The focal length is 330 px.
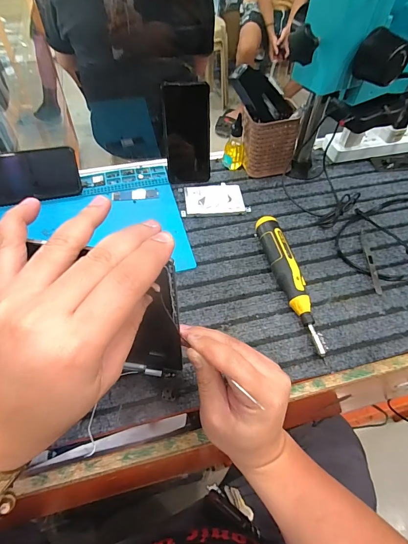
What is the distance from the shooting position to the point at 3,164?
1.737ft

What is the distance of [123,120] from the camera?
87.6 cm

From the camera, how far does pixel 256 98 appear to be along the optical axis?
515 mm

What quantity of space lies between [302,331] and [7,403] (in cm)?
35.0

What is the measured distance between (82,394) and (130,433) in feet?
0.892

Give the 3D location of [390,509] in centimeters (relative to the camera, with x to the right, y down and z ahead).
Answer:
(53.6, 68.2, 94.9)

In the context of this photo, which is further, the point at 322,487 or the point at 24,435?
the point at 322,487

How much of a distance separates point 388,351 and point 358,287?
9.5cm

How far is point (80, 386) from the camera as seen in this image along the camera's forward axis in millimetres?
172

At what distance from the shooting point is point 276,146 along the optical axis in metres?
0.565

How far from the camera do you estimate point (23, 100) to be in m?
1.084

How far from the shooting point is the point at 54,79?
159.9 centimetres

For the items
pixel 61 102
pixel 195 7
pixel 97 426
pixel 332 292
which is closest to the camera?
pixel 97 426

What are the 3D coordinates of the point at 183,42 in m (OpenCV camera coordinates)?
(-0.057, -0.631, 0.909)

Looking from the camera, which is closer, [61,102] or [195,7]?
[195,7]

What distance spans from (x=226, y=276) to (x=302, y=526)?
294 mm

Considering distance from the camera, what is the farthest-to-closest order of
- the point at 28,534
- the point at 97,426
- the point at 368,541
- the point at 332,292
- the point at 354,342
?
1. the point at 28,534
2. the point at 332,292
3. the point at 354,342
4. the point at 97,426
5. the point at 368,541

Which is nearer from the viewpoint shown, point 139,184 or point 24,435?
point 24,435

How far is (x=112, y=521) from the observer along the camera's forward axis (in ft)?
2.688

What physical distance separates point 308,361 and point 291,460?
0.125m

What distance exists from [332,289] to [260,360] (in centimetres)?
22.7

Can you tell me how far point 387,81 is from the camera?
37.7cm

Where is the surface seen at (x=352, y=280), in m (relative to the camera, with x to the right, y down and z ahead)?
(0.216, 0.012, 0.480)
